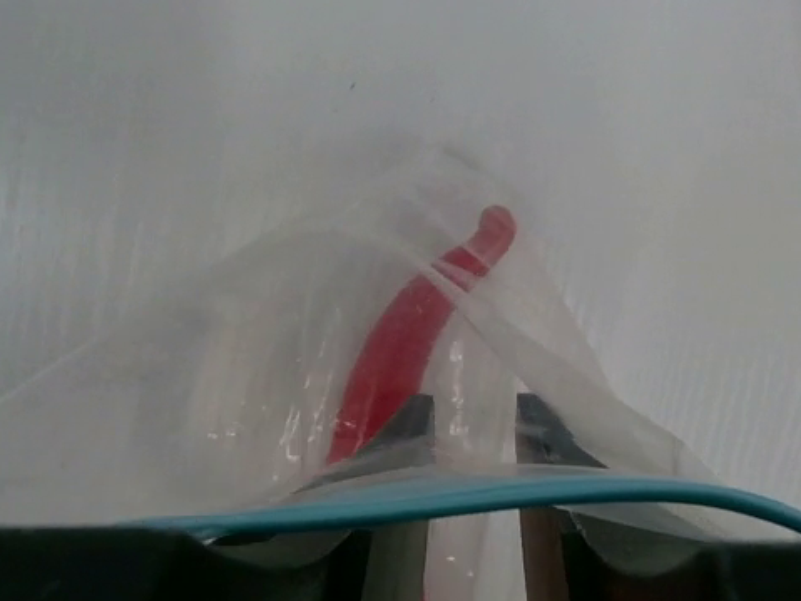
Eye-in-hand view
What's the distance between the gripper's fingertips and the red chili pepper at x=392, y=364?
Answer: 5.9 centimeters from the fingertips.
